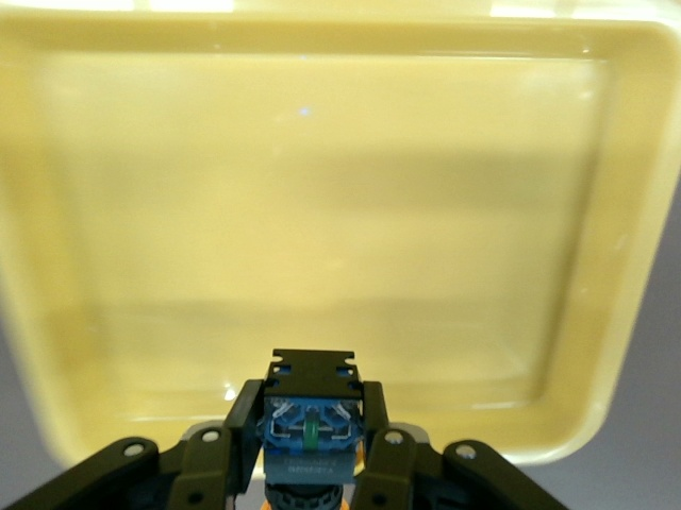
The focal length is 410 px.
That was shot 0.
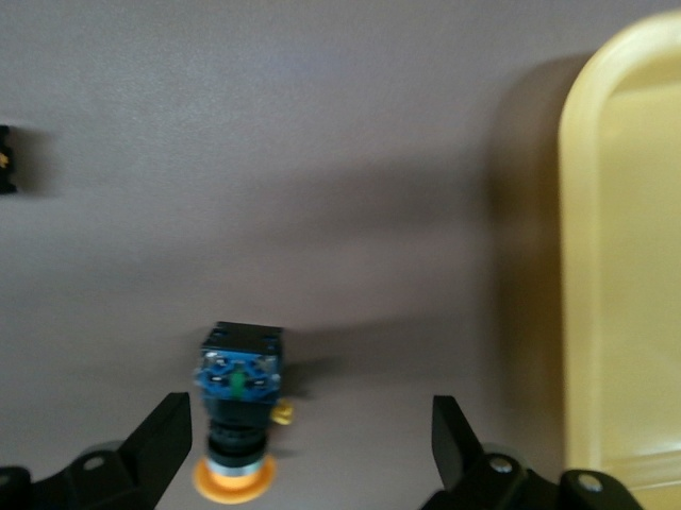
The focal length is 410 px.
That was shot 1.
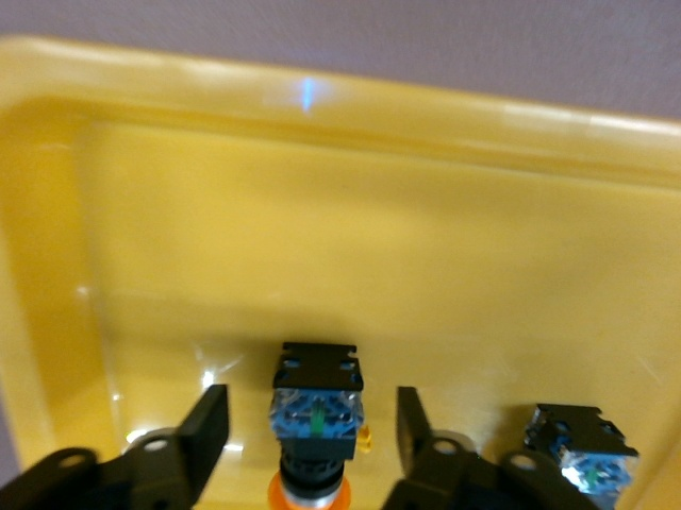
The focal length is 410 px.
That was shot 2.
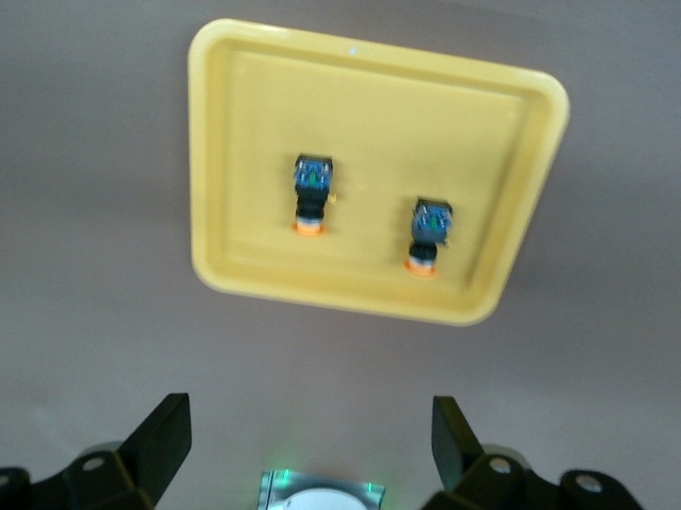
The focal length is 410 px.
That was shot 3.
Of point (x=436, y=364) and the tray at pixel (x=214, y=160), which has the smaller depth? The tray at pixel (x=214, y=160)
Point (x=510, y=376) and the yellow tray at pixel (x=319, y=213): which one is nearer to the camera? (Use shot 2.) The yellow tray at pixel (x=319, y=213)
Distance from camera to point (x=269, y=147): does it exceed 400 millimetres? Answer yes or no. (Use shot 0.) No
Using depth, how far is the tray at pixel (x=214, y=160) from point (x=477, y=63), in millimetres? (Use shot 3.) 257 millimetres
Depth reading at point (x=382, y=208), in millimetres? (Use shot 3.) 435 millimetres
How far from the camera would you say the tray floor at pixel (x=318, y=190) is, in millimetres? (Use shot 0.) 219 millimetres
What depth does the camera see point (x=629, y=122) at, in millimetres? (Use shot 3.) 387 millimetres
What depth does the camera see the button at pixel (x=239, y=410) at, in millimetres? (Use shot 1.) 183 millimetres
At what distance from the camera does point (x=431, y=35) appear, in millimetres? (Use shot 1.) 171 millimetres
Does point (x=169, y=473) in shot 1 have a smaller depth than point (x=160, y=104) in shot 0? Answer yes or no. Yes
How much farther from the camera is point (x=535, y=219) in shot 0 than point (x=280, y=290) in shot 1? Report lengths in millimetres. 33 millimetres
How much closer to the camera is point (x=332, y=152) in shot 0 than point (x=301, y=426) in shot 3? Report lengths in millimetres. 375 millimetres
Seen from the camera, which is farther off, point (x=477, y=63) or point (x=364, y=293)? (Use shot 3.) Point (x=364, y=293)
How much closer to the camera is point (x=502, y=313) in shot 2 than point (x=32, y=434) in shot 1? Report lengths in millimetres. 36 millimetres
